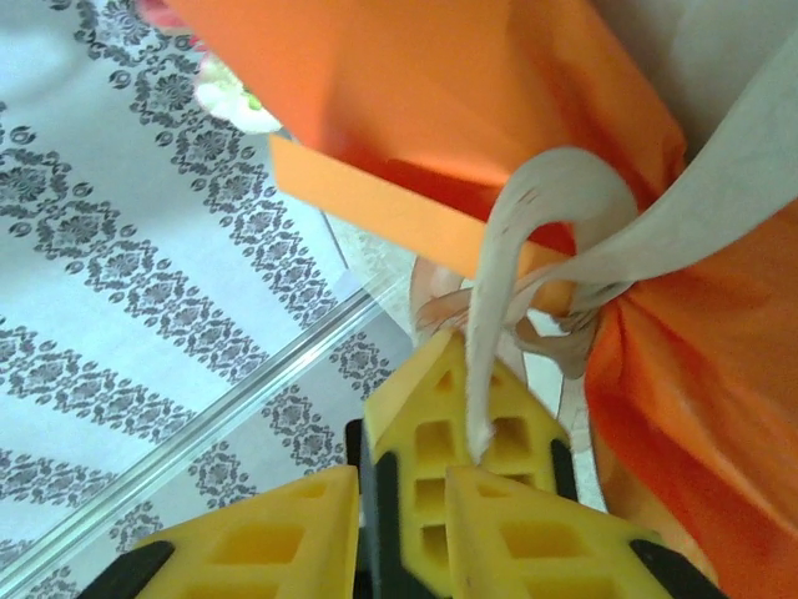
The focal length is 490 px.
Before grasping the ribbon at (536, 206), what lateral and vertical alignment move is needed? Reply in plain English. Go 24 mm right and 50 mm up.
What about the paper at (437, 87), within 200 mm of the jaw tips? yes
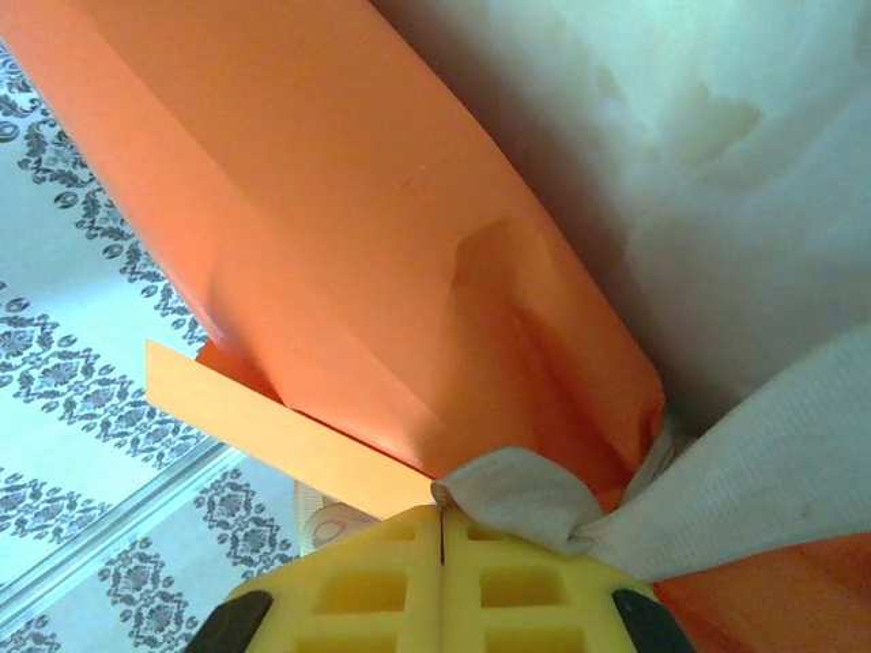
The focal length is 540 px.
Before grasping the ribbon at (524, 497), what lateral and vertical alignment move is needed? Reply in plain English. Go 12 mm right and 19 mm up.
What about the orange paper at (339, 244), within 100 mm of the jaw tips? yes
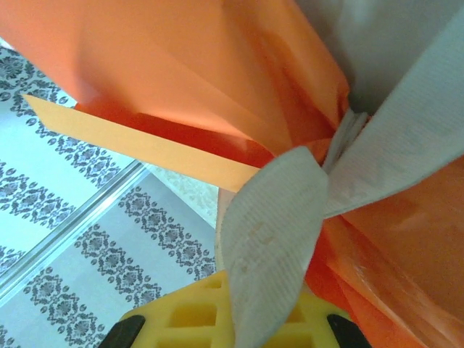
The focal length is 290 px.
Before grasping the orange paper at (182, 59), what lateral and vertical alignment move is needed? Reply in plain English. Go 12 mm left and 68 mm up.
